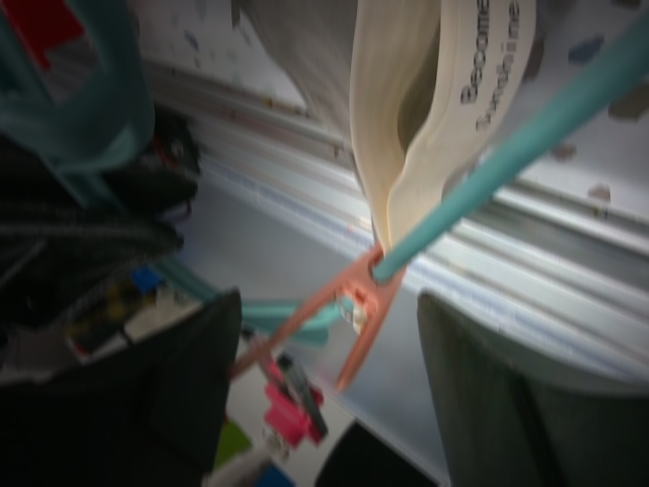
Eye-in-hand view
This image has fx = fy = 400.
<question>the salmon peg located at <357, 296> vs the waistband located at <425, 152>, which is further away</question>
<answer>The salmon peg.</answer>
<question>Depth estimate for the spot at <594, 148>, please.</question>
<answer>0.154 m.</answer>
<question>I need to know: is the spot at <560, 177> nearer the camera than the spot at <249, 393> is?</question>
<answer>Yes.</answer>
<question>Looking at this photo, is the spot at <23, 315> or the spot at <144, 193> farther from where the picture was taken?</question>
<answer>The spot at <23, 315>.</answer>
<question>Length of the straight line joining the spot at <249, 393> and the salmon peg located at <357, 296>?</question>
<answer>2.332 m.</answer>
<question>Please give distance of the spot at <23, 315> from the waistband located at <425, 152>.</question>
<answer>0.147 m.</answer>
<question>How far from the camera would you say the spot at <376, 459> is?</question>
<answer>1.028 m.</answer>
